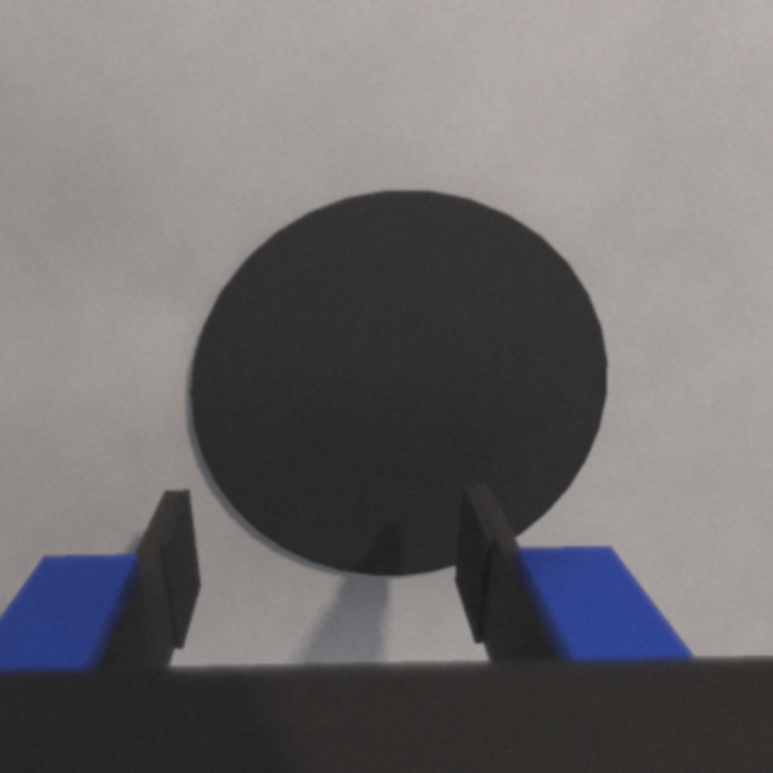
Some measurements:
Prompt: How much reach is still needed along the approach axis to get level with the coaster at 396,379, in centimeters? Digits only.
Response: 2.2

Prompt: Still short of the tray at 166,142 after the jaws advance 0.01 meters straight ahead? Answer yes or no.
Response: yes

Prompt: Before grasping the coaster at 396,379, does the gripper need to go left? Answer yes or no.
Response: no

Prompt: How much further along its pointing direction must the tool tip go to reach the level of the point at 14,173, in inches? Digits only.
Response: 1.0

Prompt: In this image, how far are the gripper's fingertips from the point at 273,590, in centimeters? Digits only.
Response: 4.7

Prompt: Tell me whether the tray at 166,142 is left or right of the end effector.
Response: left

